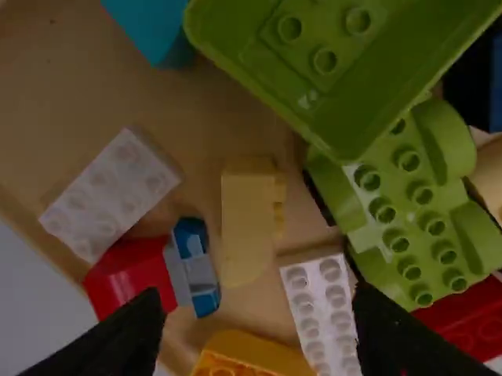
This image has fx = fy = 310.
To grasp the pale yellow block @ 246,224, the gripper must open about 0.024 metres.
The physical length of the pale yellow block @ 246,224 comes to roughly 0.052 metres.
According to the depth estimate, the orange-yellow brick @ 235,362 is 0.154 metres from the camera.
